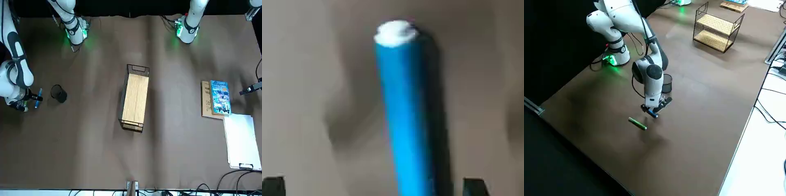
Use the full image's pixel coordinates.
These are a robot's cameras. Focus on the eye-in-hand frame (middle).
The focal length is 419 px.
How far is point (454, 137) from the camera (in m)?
0.172
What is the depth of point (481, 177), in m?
0.178
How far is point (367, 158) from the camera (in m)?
0.174
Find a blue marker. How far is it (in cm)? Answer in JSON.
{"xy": [410, 140], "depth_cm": 16.0}
